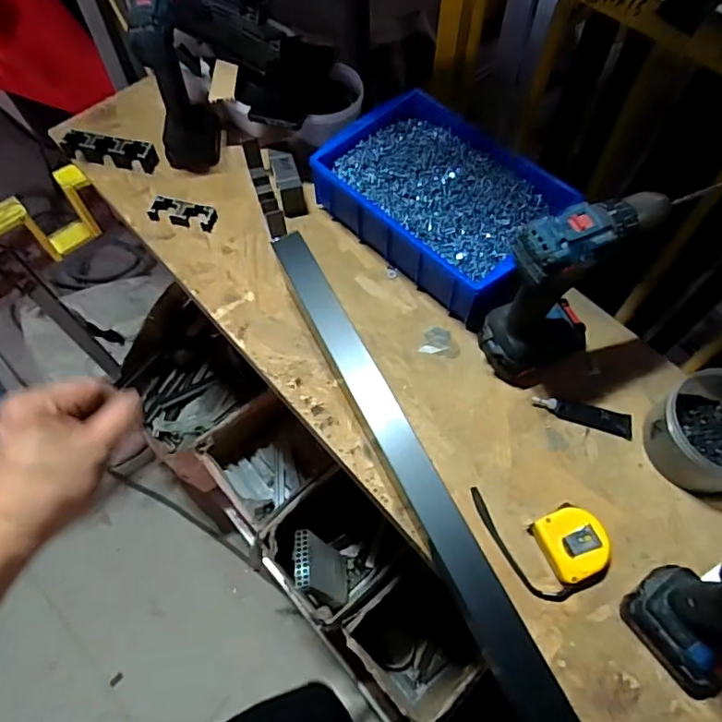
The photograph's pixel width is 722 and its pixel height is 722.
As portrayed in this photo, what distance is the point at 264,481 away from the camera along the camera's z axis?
1167 mm

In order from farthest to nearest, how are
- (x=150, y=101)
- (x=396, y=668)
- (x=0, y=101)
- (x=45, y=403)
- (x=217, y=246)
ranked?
(x=0, y=101) > (x=396, y=668) > (x=150, y=101) > (x=217, y=246) > (x=45, y=403)

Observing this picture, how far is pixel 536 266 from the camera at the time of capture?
48.0cm

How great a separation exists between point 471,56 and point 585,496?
69.6cm

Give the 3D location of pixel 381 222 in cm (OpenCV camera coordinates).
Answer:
(2.6, -17.0, 67.9)

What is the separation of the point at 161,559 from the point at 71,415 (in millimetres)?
1227

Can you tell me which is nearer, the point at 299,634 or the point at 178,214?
the point at 178,214

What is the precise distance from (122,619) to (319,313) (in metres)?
1.216

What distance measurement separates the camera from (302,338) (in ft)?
2.244

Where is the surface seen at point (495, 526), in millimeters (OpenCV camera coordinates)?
(140, 173, 574)

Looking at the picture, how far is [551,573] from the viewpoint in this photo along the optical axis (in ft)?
1.819

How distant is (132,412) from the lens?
0.394 m

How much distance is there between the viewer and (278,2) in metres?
0.857

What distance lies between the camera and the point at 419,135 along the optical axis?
0.751 metres

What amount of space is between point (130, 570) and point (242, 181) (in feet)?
3.720

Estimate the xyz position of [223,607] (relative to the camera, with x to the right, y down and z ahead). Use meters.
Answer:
(-0.351, 0.630, 1.410)

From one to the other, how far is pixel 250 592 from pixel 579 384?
108.5 cm

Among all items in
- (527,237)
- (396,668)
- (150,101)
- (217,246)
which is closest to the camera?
(527,237)

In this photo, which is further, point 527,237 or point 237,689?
point 237,689

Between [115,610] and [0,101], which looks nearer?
[115,610]

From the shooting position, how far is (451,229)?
0.693 metres

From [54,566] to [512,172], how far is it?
1442 mm

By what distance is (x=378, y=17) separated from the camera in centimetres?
119.3
